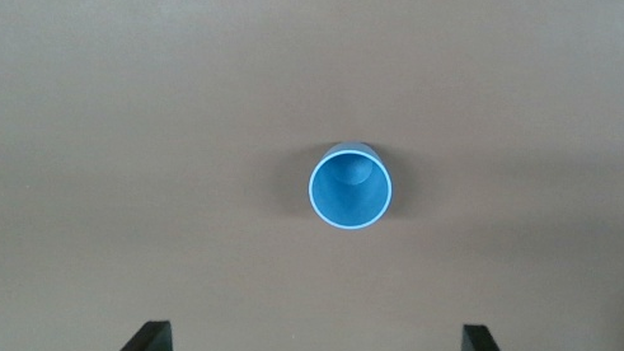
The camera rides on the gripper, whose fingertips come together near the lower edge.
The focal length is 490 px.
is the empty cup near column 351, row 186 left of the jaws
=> Nope
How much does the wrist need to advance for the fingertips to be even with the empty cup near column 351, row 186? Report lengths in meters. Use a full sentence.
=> Along the gripper's pointing direction, the empty cup near column 351, row 186 lies ahead of the fingertips by 0.409 meters.
